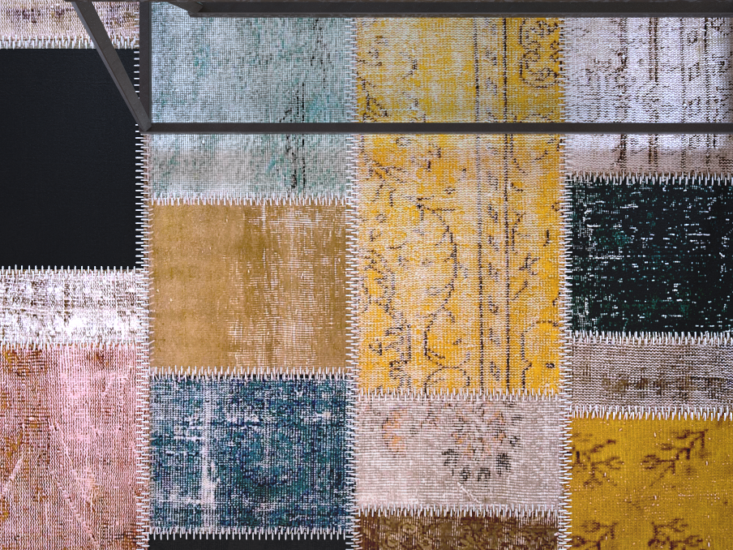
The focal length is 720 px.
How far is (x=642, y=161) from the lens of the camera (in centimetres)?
103

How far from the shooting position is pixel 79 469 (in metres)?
1.01

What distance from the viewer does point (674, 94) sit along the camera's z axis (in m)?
1.03

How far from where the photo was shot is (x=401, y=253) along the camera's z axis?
1020 mm

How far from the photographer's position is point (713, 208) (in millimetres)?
1031

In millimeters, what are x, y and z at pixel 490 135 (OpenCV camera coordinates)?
(175, -197, 1025)

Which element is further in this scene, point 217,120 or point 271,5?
point 217,120

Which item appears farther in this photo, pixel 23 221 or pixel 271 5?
pixel 23 221

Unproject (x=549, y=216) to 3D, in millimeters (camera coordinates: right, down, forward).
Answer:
(259, -83, 1027)

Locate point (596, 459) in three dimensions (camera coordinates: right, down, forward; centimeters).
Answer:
(33, 26, 103)

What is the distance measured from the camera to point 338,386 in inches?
40.1

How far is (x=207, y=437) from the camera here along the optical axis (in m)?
1.01

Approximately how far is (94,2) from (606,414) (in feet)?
3.05

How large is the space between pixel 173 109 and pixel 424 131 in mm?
356

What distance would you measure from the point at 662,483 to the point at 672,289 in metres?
0.28

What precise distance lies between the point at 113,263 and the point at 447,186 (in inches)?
19.2

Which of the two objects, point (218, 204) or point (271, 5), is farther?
point (218, 204)

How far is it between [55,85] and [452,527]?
84cm

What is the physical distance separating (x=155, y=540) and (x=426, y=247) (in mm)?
567

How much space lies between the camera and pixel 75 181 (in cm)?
101

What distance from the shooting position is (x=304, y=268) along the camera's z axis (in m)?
1.02
